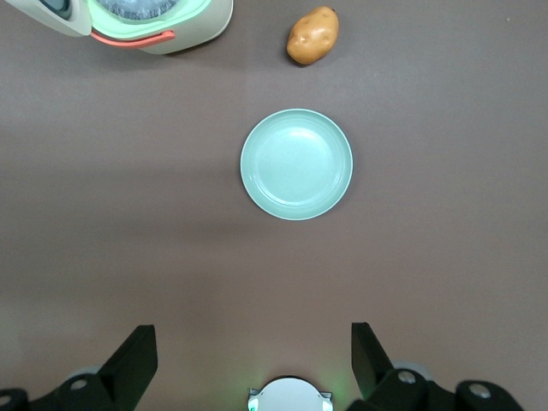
Prompt: Imagine showing someone this image flipped left-to-right; which object would they see farther left, the potato at <312, 36> or the cooker at <184, 20>?
Options: the cooker | the potato
Response: the potato

Prompt: Going by the picture, should the cooker at <184, 20> be shifted left or right to make it less off-centre?
Options: right | left
Response: right

